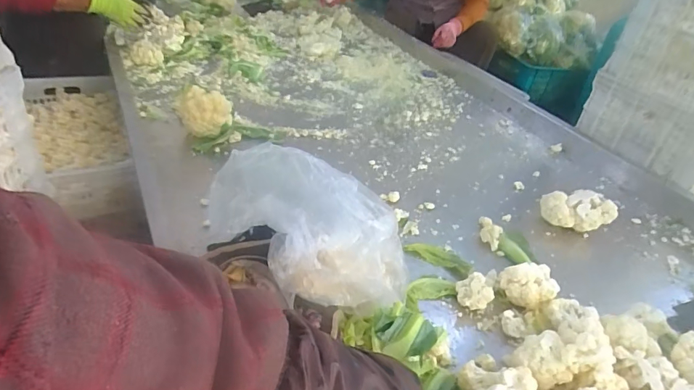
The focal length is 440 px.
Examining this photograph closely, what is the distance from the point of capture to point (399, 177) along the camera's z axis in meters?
1.000

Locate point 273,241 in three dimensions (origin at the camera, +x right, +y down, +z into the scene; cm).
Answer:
(-10.1, 6.3, 61.2)

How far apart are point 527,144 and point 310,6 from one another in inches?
40.20

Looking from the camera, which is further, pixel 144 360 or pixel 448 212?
pixel 448 212

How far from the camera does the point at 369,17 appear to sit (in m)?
1.583

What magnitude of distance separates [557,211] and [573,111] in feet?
3.536

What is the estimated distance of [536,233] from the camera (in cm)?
86.4

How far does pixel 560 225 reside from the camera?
0.850 meters

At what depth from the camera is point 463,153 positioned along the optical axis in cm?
107.5

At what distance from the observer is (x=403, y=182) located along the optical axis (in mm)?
980

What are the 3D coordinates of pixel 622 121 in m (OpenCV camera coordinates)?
(0.614, -0.164, 0.990)

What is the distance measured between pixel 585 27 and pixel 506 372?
1.419 metres

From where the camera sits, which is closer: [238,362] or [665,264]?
[238,362]

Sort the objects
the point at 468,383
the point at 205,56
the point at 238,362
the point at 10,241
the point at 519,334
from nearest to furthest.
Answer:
the point at 10,241
the point at 238,362
the point at 468,383
the point at 519,334
the point at 205,56

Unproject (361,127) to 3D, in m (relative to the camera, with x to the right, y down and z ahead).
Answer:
(0.036, -0.174, 1.136)

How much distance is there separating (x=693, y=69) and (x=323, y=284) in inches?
33.58

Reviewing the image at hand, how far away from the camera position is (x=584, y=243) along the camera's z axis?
2.820ft

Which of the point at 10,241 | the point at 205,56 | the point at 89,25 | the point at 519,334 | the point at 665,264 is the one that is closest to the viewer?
the point at 10,241

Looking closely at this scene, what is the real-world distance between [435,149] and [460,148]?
62 mm

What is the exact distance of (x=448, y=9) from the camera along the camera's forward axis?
4.811 feet

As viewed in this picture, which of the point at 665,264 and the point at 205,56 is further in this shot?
the point at 205,56

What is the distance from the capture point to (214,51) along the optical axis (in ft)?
4.557

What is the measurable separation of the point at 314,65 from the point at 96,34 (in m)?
0.606
